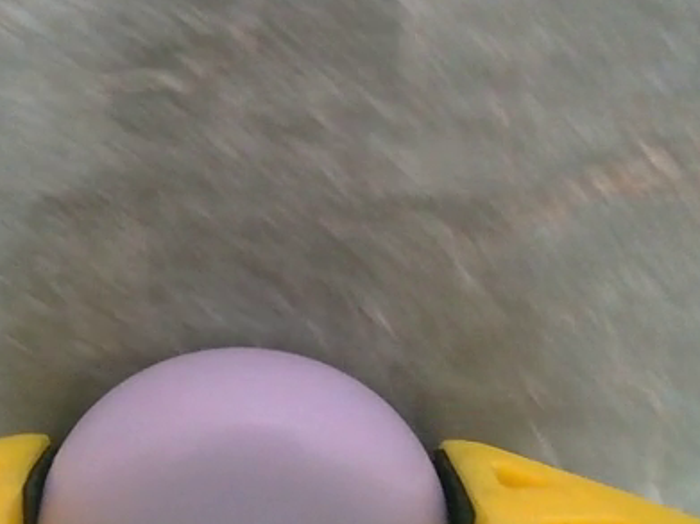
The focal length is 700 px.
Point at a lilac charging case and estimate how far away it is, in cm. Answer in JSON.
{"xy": [240, 494], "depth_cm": 7.5}
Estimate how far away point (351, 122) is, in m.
0.081
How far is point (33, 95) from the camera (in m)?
0.081
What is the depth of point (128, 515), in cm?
7.5
